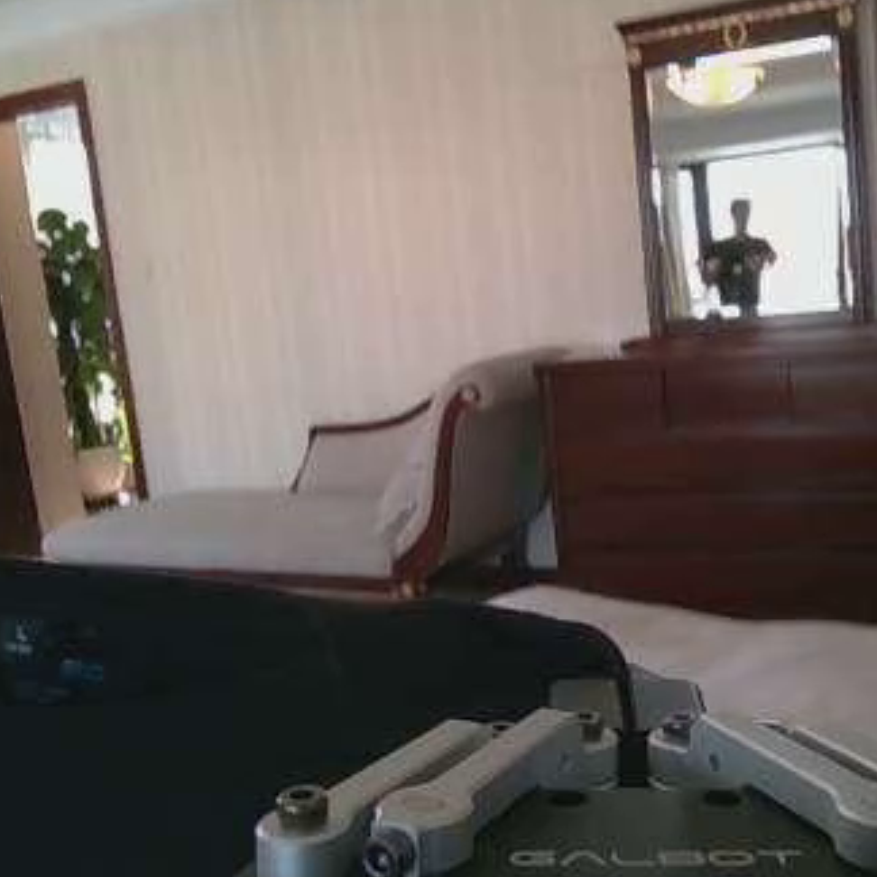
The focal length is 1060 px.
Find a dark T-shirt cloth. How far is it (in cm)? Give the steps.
Position in the image: (737, 272)
Endpoints: (738, 236), (738, 304)
Apparent size = 304 - 236 = 68 px
Real size ≈ 20.7 cm
Distance from the camera = focal length × real size / apparent size = 1060 × 20.7 / 68 = 322.7 cm
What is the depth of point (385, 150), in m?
3.706
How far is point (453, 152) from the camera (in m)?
3.611
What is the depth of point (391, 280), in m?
3.795
